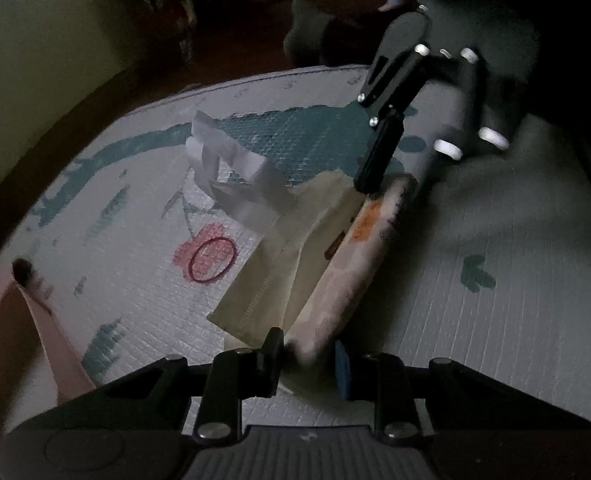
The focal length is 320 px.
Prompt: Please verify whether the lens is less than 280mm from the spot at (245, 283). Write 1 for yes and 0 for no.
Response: 1

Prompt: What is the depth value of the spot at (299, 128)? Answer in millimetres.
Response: About 341mm

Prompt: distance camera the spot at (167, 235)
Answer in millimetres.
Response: About 290mm

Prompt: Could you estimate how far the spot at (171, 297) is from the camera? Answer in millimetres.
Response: About 234mm

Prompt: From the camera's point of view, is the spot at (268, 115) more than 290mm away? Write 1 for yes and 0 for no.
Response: 1

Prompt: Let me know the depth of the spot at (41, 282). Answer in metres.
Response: About 0.344m

